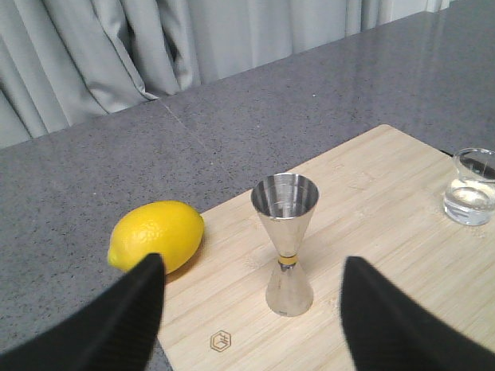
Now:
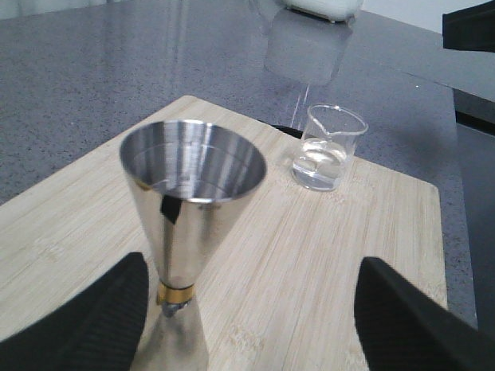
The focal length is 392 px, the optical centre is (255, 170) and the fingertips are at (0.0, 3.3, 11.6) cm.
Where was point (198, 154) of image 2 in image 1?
[292, 190]
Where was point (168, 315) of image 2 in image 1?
[283, 271]
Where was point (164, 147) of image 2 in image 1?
[275, 187]
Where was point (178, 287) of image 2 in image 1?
[284, 256]
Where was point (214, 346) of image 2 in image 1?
[317, 301]
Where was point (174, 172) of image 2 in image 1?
[282, 198]
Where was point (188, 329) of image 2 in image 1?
[294, 280]
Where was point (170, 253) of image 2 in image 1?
[275, 239]
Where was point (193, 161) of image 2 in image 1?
[291, 193]
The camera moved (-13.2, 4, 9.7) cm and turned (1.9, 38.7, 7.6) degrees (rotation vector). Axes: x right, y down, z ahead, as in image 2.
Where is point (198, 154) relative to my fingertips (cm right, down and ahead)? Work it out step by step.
In image 1: (292, 190)
Lens distortion: small
Corrected for the turn = (292, 190) rotated by (-1.9, -38.7, -7.6) degrees = (2, 223)
Shift in x = 2 - 198 = -196 px
Pixels from centre = 2 - 255 = -253 px
Depth = (focal length * move right - pixels from centre * move ahead) / shift = (392 * (-13.2) - (-253) * 9.7) / (-196) = (-5174.4 - (-2454.1)) / (-196) = -2720.3 / (-196) = 13.9 cm
Right of the camera = (x - centre x) * depth / focal length = (198 - 255) * 13.9 / 392 = -2.0 cm
Down from the camera = (y - centre y) * depth / focal length = (154 - 170) * 13.9 / 392 = -0.6 cm
From the fingertips = (right, down, depth) - fingertips = (-2.0, -0.6, 13.9) - (0.0, 3.3, 11.6) = (-2.0, -3.9, 2.3) cm
Would closing now pinch that exact spot? no
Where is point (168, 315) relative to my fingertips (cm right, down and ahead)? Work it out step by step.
In image 1: (283, 271)
Lens distortion: small
Corrected for the turn = (283, 271) rotated by (-1.9, -38.7, -7.6) degrees = (3, 322)
Shift in x = 3 - 168 = -165 px
Pixels from centre = 3 - 255 = -252 px
Depth = (focal length * move right - pixels from centre * move ahead) / shift = (392 * (-13.2) - (-252) * 9.7) / (-165) = (-5174.4 - (-2444.4)) / (-165) = -2730 / (-165) = 16.5 cm
Right of the camera = (x - centre x) * depth / focal length = (168 - 255) * 16.5 / 392 = -3.7 cm
Down from the camera = (y - centre y) * depth / focal length = (315 - 170) * 16.5 / 392 = 6.1 cm
From the fingertips = (right, down, depth) - fingertips = (-3.7, 6.1, 16.5) - (0.0, 3.3, 11.6) = (-3.7, 2.8, 4.9) cm
Would closing now pinch that exact spot? no
